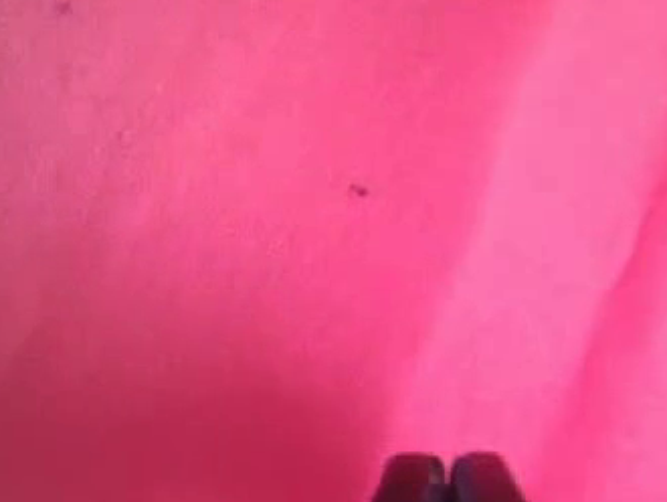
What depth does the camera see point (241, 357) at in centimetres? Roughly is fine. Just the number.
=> 15
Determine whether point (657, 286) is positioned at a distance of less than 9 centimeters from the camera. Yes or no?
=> No.
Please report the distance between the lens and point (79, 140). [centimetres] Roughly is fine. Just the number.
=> 16
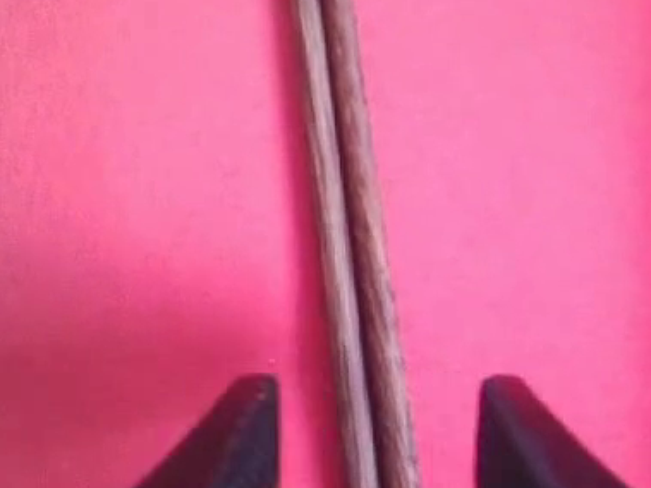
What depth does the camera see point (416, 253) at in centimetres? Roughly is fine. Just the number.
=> 16
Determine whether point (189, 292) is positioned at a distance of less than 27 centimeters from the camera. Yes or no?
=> Yes.
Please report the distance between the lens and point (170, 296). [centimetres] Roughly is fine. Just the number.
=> 15
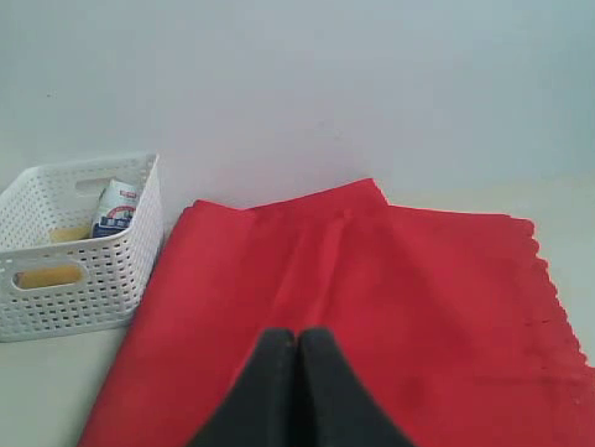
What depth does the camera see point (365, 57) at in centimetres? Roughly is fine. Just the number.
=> 65
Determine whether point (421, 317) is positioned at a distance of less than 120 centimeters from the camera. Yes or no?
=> Yes.
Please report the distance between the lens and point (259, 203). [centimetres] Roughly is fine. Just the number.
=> 72
